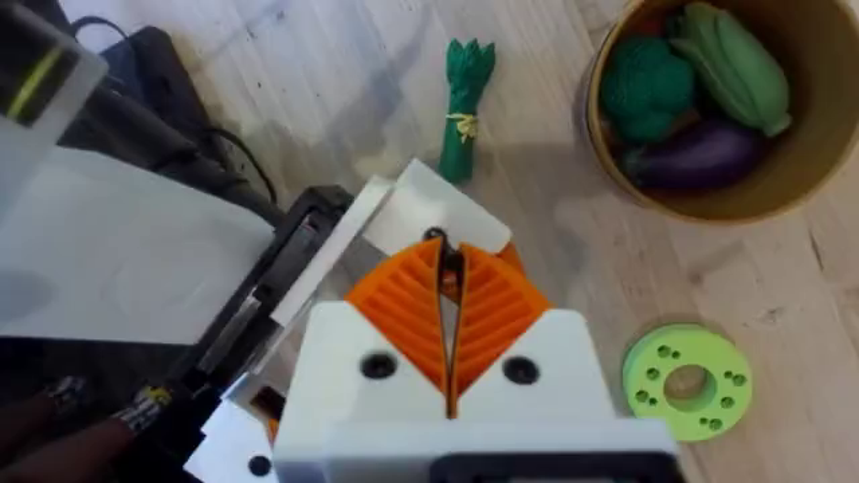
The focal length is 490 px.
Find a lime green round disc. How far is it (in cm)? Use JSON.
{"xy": [681, 344], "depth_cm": 35.6}
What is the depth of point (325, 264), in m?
0.193
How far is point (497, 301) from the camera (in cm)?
16.6
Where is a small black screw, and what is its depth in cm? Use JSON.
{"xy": [520, 369], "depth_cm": 14.2}
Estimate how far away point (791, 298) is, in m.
0.363
